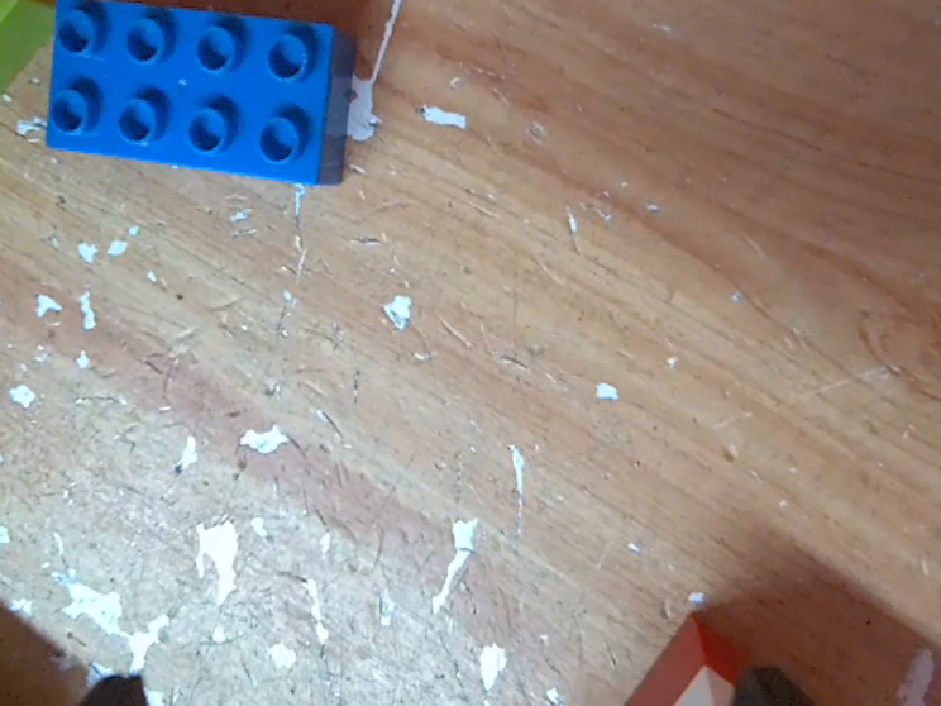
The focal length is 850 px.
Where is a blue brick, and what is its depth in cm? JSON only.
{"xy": [170, 86], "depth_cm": 18.9}
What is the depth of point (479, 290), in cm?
19.9
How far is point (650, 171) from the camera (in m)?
0.191
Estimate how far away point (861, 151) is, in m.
0.183
